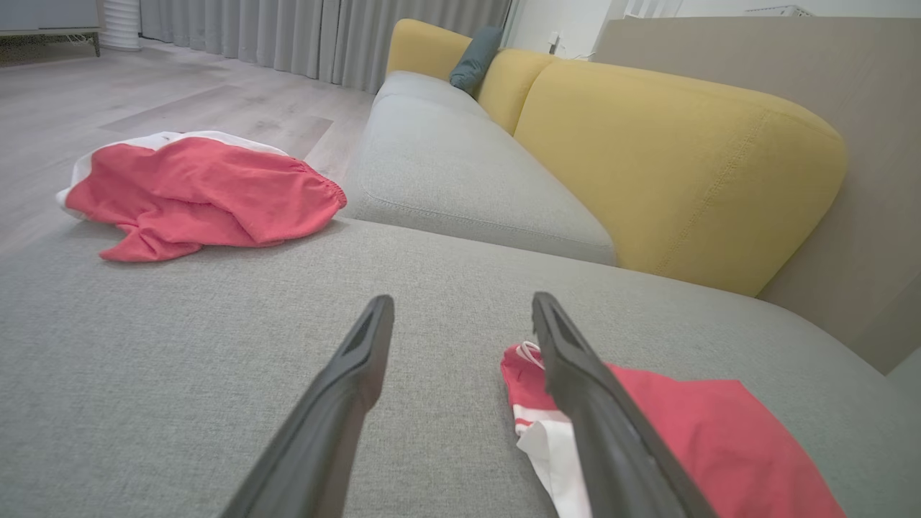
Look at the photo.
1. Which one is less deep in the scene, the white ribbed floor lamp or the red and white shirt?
The red and white shirt.
